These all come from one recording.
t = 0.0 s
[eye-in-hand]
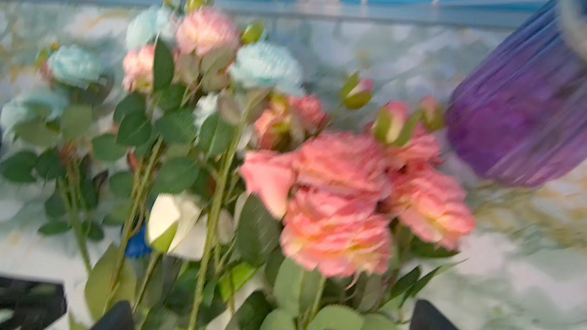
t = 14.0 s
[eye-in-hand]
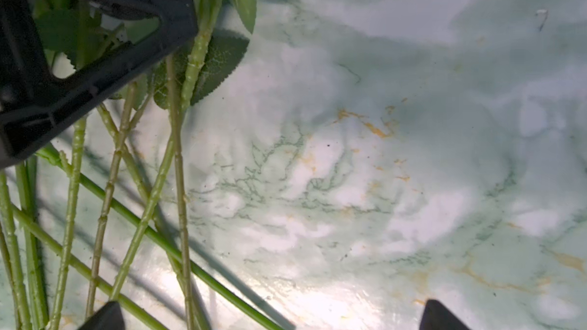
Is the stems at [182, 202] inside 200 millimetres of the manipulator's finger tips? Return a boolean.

True

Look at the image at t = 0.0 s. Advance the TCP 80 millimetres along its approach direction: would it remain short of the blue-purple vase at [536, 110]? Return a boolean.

True

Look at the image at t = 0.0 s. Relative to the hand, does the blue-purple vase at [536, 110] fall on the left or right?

Right

